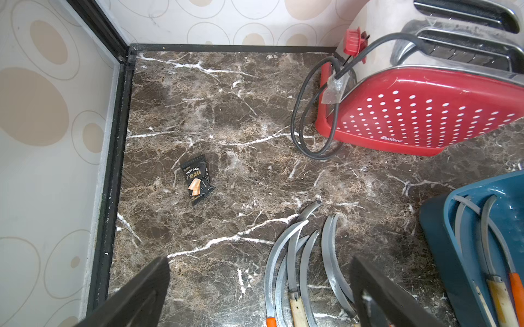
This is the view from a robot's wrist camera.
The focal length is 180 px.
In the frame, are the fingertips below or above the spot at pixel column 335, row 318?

The fingertips appear above the spot at pixel column 335, row 318 in the frame.

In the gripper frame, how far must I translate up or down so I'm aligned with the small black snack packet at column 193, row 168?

It's 7.9 cm down.

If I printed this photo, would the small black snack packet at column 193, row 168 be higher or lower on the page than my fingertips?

The small black snack packet at column 193, row 168 is higher in the photo.

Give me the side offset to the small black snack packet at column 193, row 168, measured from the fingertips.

12.6 cm left, roughly.

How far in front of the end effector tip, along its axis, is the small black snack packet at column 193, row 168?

About 24.5 cm, forward only.

